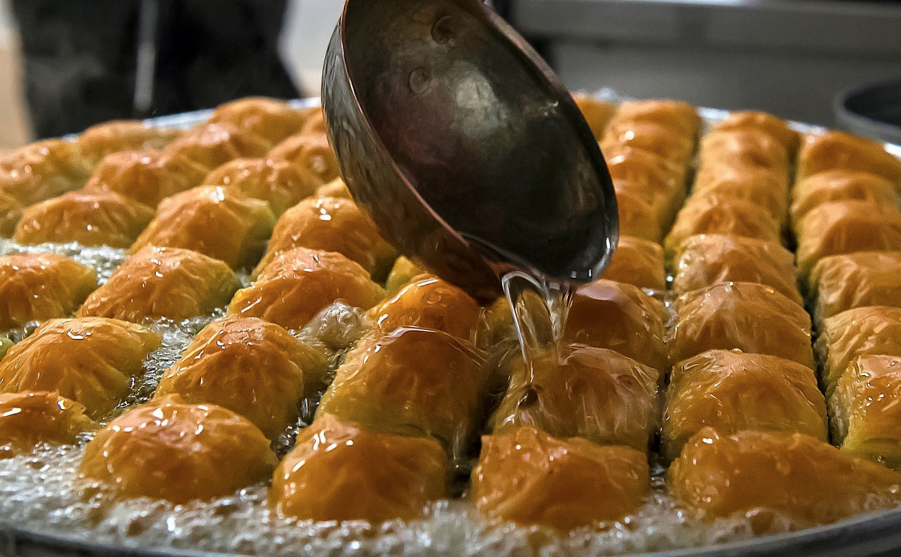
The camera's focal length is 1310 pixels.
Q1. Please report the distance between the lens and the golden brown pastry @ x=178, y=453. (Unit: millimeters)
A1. It's roughly 346 mm from the lens.

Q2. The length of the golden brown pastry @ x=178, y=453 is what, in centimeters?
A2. Approximately 5.0 cm.

